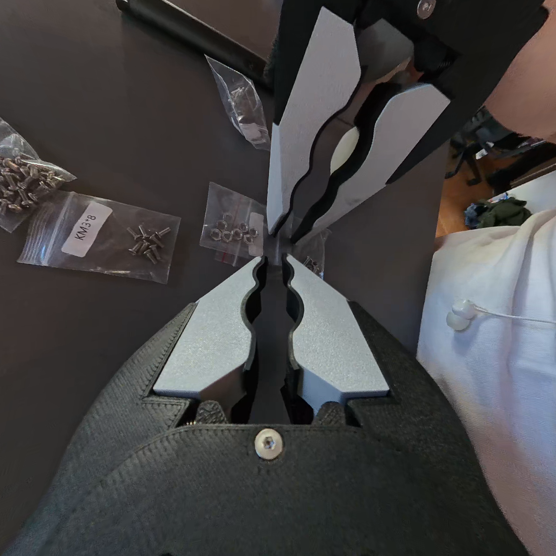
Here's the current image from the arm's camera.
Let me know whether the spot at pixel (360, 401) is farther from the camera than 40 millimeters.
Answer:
Yep.
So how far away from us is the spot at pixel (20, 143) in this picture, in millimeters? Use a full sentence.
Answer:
The estimated depth of the spot at pixel (20, 143) from the camera is 116 millimeters.
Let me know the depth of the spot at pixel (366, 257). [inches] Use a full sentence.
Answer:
From the viewpoint of this photo, the spot at pixel (366, 257) is 7.5 inches away.
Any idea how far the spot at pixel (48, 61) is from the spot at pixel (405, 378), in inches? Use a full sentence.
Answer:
Measured in 3D, the distance from the spot at pixel (48, 61) to the spot at pixel (405, 378) is 9.0 inches.
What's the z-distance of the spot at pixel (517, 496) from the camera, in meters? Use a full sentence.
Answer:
In this image, the depth of the spot at pixel (517, 496) is roughly 0.116 meters.
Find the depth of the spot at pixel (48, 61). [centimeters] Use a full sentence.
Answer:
Along the camera's viewing axis, the spot at pixel (48, 61) is 13.1 centimeters out.
